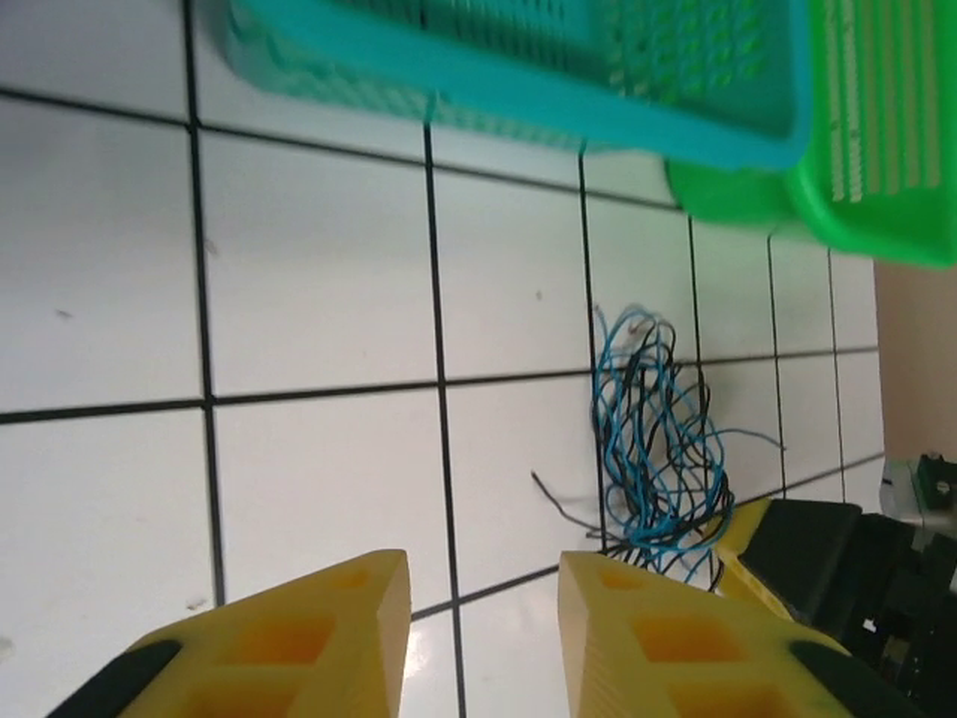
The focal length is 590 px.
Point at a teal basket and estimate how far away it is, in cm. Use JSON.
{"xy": [598, 90], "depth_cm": 18.2}
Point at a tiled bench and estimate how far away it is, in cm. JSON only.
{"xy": [314, 269], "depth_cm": 23.6}
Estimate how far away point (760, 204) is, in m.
0.318
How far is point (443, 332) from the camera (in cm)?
27.1
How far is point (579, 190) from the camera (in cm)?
32.6
